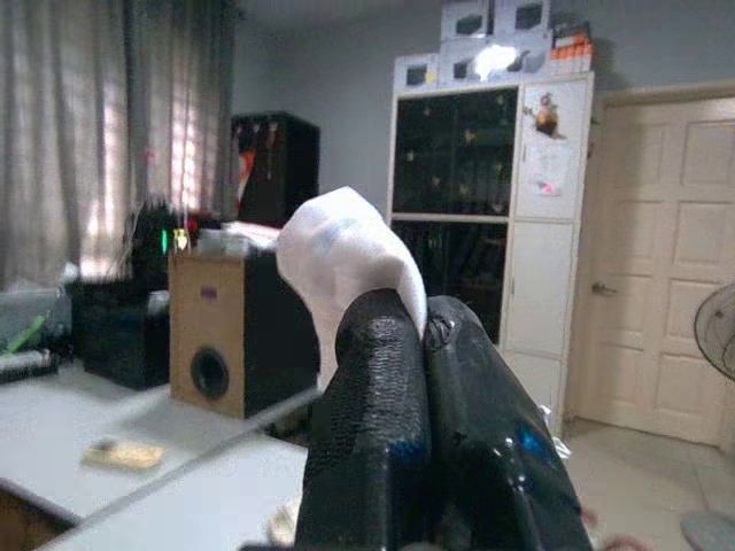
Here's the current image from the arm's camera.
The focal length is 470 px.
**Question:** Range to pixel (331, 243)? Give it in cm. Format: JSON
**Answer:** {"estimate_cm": 9.9}

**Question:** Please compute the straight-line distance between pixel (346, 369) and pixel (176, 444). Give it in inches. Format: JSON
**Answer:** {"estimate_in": 38.0}

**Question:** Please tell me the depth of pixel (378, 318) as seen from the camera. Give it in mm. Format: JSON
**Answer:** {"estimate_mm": 77}

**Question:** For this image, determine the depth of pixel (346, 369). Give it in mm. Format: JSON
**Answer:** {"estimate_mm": 69}

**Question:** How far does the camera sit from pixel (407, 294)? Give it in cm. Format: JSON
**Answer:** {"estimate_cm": 8.8}

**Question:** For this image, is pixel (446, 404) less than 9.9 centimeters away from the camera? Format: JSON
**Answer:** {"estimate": true}

